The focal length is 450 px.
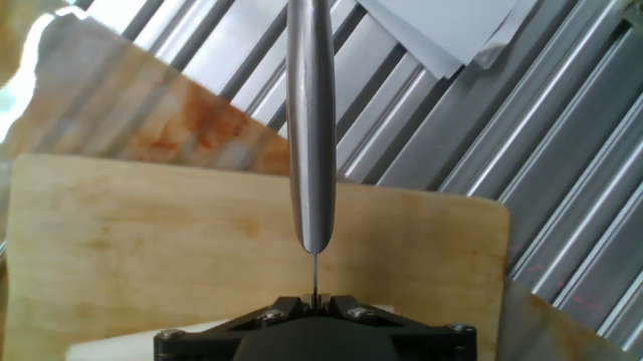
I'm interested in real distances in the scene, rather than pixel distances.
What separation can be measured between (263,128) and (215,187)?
54 millimetres

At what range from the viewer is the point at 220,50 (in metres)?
0.324

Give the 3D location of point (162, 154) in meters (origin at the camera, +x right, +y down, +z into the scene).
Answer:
(-0.115, -0.015, 0.322)

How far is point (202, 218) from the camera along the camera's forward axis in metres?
0.304

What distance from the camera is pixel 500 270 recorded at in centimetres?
30.8

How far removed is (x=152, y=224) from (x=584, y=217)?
30.3 cm

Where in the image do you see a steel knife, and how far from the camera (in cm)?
(309,119), 14.6 cm

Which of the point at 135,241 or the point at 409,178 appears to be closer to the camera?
the point at 135,241

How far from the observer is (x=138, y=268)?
30.3 cm

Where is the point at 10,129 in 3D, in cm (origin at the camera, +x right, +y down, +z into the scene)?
(-22.0, -3.3, 32.0)

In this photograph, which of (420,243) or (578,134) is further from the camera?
(578,134)

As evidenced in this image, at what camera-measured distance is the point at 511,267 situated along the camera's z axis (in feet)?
1.076

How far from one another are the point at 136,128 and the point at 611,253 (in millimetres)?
352

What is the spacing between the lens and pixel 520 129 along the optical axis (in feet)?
1.076

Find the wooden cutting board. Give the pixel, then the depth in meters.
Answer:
[151, 241], 0.303 meters

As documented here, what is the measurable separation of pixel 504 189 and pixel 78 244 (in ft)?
0.971

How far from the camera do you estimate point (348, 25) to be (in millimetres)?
325

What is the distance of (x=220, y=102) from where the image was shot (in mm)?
323
